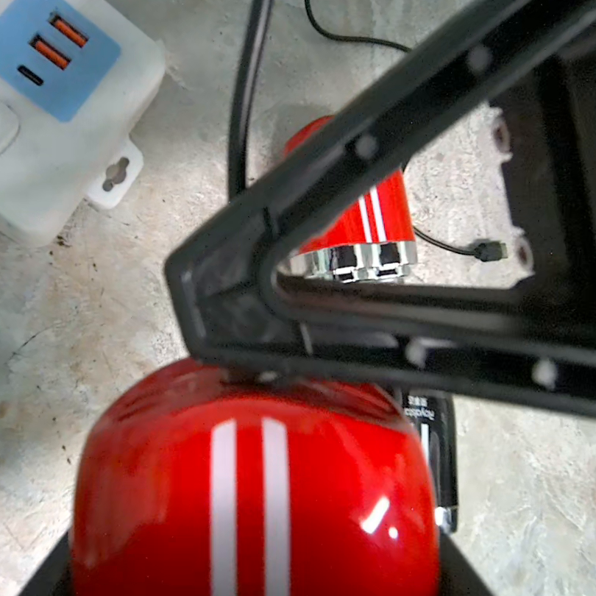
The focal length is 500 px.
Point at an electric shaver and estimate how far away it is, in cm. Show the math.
Location: (250, 519)
Edges: (73, 522), (435, 522)
Apparent size = 435 - 73 = 362 px
Real size: about 5.0 cm
Distance from the camera = focal length * real size / apparent size = 500 * 5.0 / 362 = 6.9 cm
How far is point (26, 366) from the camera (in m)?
0.170
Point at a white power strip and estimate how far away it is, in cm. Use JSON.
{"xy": [16, 168], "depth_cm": 15.1}
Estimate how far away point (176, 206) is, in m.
0.200
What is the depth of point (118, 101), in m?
0.166
